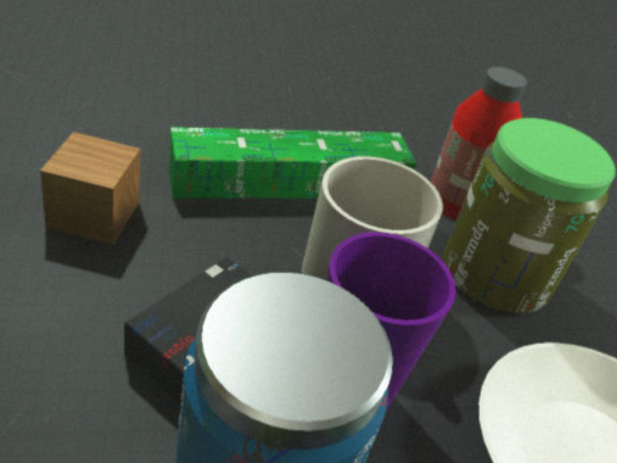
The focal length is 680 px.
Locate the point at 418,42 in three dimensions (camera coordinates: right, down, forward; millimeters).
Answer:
(132, -228, 820)

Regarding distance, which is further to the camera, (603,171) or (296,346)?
(603,171)

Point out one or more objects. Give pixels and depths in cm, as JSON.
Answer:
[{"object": "jar", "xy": [527, 213], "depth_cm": 43.1}, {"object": "box", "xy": [268, 160], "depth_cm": 51.7}, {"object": "block", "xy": [90, 187], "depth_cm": 44.4}]

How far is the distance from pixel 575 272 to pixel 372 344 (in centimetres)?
35.0

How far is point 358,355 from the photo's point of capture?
0.239 metres

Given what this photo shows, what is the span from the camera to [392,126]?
660 mm

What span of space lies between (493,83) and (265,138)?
17.7 centimetres

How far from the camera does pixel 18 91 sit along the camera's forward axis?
0.592 metres

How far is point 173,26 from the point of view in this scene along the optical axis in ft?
2.421

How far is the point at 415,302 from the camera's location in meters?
0.382

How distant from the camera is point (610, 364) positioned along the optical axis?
1.450 ft

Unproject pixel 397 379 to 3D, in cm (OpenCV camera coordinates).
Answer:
(4.7, 7.8, 36.5)

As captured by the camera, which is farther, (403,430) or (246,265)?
(246,265)

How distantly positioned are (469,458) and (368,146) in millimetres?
260

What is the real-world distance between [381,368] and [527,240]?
0.786 ft

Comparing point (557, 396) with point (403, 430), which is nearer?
point (403, 430)

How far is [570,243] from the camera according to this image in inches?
17.54

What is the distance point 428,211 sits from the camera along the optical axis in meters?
0.456
